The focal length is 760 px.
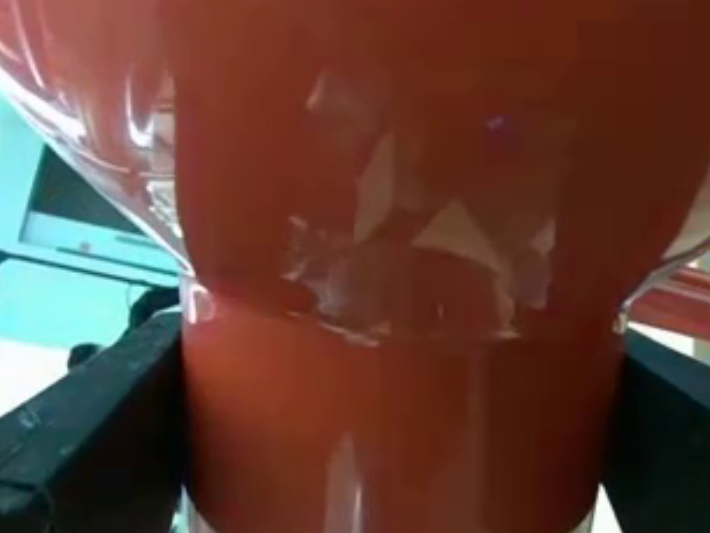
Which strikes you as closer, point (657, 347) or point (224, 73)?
point (224, 73)

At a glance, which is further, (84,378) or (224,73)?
(84,378)

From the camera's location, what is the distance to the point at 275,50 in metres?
0.053

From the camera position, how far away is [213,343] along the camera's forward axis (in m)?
0.081

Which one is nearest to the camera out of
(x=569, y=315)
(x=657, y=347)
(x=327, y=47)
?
(x=327, y=47)

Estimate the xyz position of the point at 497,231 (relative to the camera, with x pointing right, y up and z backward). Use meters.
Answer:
(0.012, 0.003, -0.063)

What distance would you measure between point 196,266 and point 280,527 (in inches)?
1.28

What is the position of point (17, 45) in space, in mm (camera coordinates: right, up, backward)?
(-28, 18, -59)

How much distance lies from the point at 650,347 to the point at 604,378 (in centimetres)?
1.5

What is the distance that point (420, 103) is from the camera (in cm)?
5.5

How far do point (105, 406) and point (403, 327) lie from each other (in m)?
0.030

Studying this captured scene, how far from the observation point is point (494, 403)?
76mm

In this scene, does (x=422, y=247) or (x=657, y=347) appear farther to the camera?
(x=657, y=347)

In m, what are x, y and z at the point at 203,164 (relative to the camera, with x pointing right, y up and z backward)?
(-0.013, 0.009, -0.062)

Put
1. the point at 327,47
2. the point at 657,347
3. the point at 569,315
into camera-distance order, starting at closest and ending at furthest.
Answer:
the point at 327,47, the point at 569,315, the point at 657,347

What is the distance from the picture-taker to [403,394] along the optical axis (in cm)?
7.5

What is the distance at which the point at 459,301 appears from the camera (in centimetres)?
6.9

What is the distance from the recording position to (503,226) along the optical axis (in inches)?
2.48

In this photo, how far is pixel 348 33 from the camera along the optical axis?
52 millimetres

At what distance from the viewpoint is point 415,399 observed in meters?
0.075
